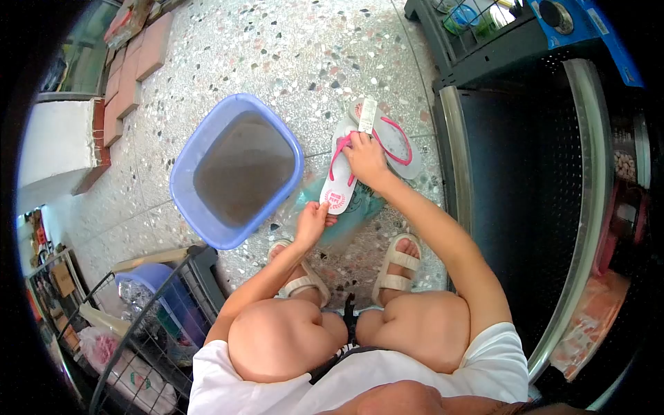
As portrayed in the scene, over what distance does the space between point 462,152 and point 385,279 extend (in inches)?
15.42

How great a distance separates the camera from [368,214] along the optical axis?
543mm

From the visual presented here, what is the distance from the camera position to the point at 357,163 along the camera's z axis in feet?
1.442

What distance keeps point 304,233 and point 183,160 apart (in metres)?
0.386

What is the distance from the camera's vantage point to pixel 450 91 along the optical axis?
1.210 feet

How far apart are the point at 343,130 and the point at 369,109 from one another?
0.286 ft

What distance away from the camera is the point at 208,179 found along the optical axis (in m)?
0.548

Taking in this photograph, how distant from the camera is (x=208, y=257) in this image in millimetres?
560

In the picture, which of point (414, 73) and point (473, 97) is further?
point (414, 73)

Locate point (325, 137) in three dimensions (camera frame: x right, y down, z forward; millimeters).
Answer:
(-43, -193, 535)

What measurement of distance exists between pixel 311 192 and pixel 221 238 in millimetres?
278

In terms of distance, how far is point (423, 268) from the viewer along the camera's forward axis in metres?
0.642

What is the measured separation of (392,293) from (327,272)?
8.00 inches

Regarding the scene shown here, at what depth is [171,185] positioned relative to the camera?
0.429 meters

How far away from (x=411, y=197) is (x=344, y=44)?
1.568 ft

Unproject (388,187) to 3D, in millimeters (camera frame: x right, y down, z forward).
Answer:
(90, -44, 400)

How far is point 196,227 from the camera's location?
47.3 cm

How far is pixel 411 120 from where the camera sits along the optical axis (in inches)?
20.67

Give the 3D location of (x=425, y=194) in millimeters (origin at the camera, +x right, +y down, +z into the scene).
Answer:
(240, -47, 575)
